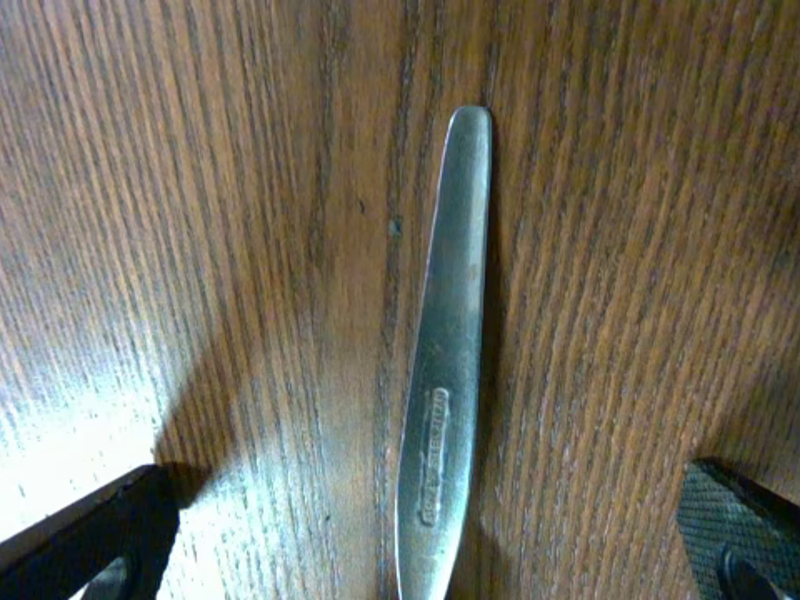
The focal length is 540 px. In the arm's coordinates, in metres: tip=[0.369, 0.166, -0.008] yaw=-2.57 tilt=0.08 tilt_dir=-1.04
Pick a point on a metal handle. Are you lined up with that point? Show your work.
Metal handle: at (444, 367)
Where the gripper would land: (425, 491)
Gap right in the image: about 0.002 m
Gap up in the image: about 0.027 m
Image right, in the arm's axes = (cos(yaw), sin(yaw)) = (cos(-2.57), sin(-2.57)) = (-0.841, -0.541)
Image up, in the arm's axes = (-sin(yaw), cos(yaw)) = (0.541, -0.841)
Move = gap right * image right + gap up * image up = 0.002 * (-0.841, -0.541) + 0.027 * (0.541, -0.841) = (0.013, -0.024) m
New position = tip + move = (0.369, 0.166) + (0.013, -0.024) = (0.382, 0.142) m
Length of the move = sqrt(0.013^2 + (-0.024)^2) = 0.027 m
Lined up (within 0.02 m)? 0.027 >= 0.02, so no
